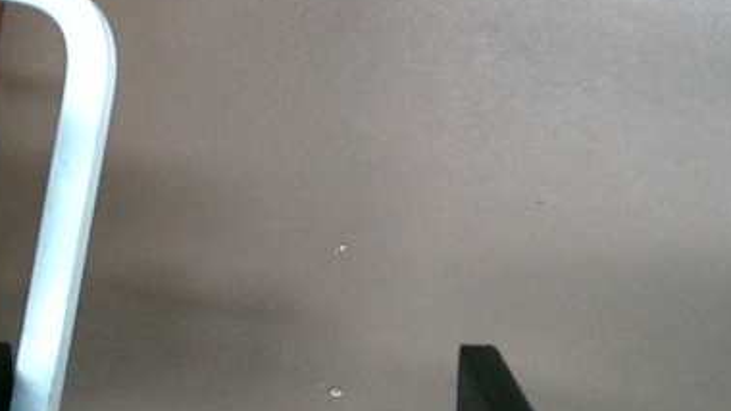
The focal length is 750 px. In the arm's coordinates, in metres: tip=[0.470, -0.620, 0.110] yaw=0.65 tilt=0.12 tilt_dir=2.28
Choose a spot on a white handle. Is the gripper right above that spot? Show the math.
White handle: at (60, 265)
Going straight down, the gripper lands at: (261, 274)
Offset right in the image ≈ -0.031 m
Offset up in the image ≈ 0.032 m
Image right, in the arm's axes = (cos(yaw), sin(yaw)) = (cos(0.65), sin(0.65)) = (0.796, 0.605)
Image up, in the arm's axes = (-sin(yaw), cos(yaw)) = (-0.605, 0.796)
Move = offset right × image right + offset up × image up = -0.031 × (0.796, 0.605) + 0.032 × (-0.605, 0.796) = (-0.044, 0.007) m
New position = tip + move = (0.470, -0.620) + (-0.044, 0.007) = (0.426, -0.613) m
Distance to move = √((-0.044)² + 0.007²) = 0.045 m
Lined up (within 0.02 m)? 0.045 ≥ 0.02, so no
